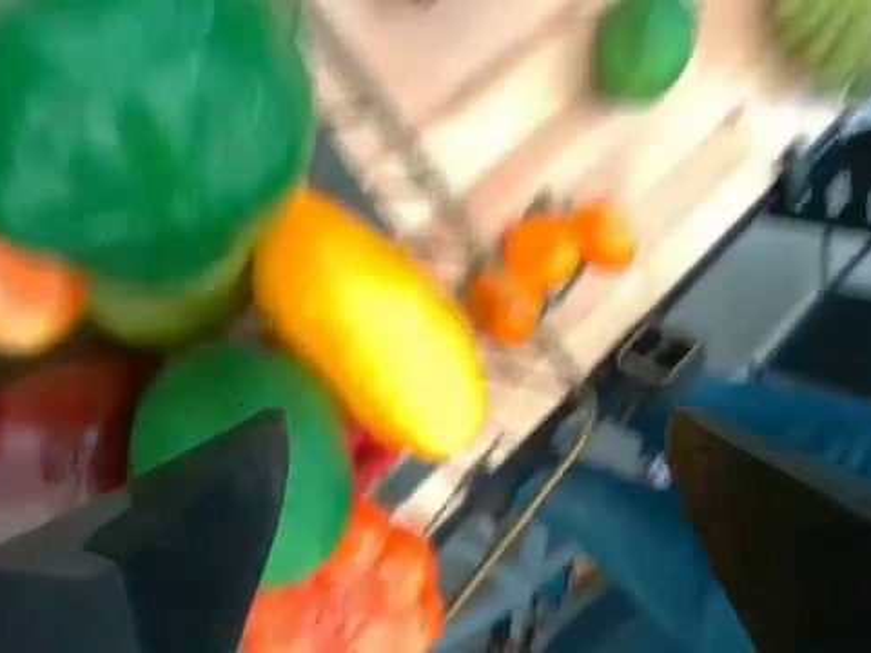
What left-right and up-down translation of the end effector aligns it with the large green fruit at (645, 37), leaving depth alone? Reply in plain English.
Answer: 11.0 centimeters to the right and 9.8 centimeters up to line up with the large green fruit at (645, 37).
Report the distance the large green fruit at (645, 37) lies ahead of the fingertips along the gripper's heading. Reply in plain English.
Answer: 25.6 centimeters ahead.
